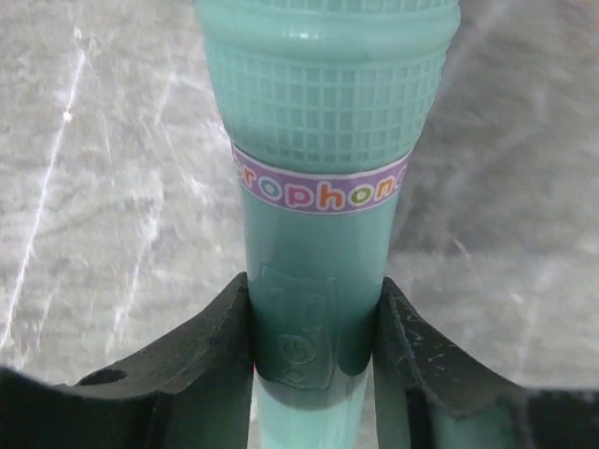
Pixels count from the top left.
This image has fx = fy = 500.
### please estimate depth for the mint green microphone near (327,85)
Approx. 7.7 centimeters.

### Camera-to-spot at pixel (47,341) range?
Approx. 20.6 centimeters.

### I need to know which is nearer the camera, the spot at pixel (249,301) or the spot at pixel (278,45).
The spot at pixel (278,45).

### distance from camera to the spot at pixel (185,382)?
Approx. 7.2 centimeters.

### Looking at this photo, what's the depth of the spot at pixel (441,322)?
Approx. 17.7 centimeters.

### Am I right that the spot at pixel (203,327) is closer to the camera than the spot at pixel (110,52), or not? (Y/N)
Y.

